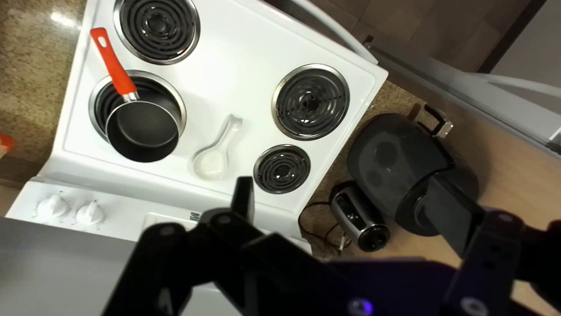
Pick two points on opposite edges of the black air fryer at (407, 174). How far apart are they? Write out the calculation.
Physical span ≈ 26.5 cm
Edges: (375, 206), (440, 143)
Span in the image = √((440 - 375)² + (206 - 143)²) = 91 px
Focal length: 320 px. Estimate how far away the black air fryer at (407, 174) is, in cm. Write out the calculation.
Depth = focal length × physical span / span in the image = 320 × 26.5 / 91 = 93.2 cm
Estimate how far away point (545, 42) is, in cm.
180.0
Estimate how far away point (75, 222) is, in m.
0.684
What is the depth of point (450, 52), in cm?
207.6
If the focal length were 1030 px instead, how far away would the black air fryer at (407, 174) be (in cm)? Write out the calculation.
Depth = focal length × physical span / span in the image = 1030 × 26.5 / 91 = 299.9 cm
